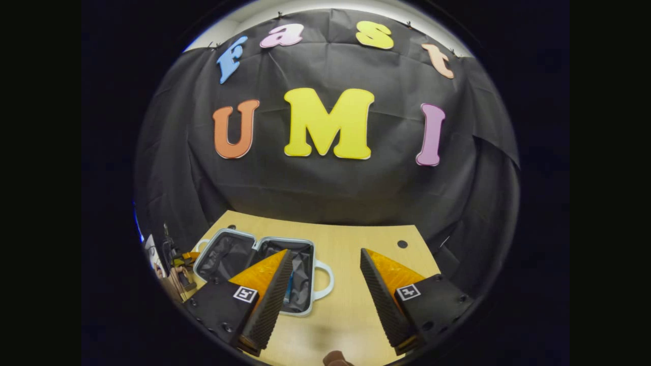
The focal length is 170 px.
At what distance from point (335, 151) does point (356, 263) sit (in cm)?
54.2

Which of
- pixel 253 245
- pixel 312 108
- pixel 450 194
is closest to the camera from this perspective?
pixel 253 245

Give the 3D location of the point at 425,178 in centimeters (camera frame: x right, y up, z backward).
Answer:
(48.9, 4.2, -69.3)

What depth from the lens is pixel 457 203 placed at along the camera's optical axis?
2.434ft

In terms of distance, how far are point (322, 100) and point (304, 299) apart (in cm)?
84.6

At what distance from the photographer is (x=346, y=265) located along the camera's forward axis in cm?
55.1

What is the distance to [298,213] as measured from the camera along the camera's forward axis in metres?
0.847

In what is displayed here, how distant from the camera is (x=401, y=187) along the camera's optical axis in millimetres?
717

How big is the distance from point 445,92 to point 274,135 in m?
0.908

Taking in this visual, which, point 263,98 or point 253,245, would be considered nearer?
point 253,245

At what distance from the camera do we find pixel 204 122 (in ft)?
2.162

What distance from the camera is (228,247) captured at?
0.504 metres

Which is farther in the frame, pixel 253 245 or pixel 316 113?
pixel 316 113

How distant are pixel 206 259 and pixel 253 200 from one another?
0.485 meters

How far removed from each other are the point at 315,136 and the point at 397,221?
660mm

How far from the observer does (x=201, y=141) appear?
70.2cm

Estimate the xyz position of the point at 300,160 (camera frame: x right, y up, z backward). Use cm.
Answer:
(-12.8, 13.3, -72.4)

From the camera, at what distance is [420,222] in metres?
0.800

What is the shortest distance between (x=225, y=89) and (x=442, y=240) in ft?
5.794

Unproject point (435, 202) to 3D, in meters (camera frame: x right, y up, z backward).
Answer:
(0.601, -0.108, -0.746)

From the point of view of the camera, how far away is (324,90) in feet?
1.915

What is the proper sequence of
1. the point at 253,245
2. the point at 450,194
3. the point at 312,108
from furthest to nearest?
1. the point at 450,194
2. the point at 312,108
3. the point at 253,245
